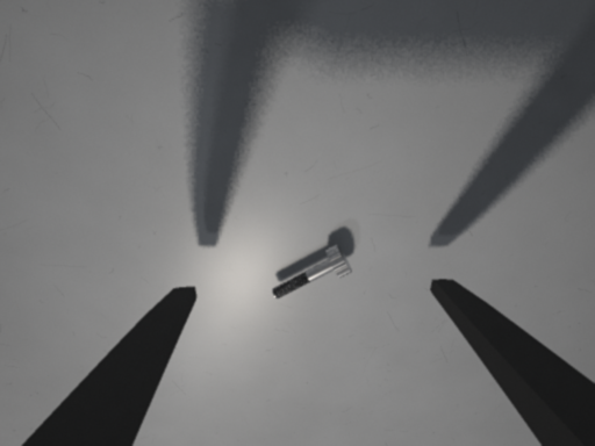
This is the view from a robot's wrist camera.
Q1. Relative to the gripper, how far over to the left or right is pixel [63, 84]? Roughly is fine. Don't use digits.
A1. Left: four inches.

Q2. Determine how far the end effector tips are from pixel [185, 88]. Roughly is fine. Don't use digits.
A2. Four inches.

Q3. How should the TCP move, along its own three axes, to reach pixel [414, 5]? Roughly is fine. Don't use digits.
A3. Right: one inch, up: four inches and forward: one inch.

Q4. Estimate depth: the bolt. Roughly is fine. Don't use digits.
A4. Five inches.

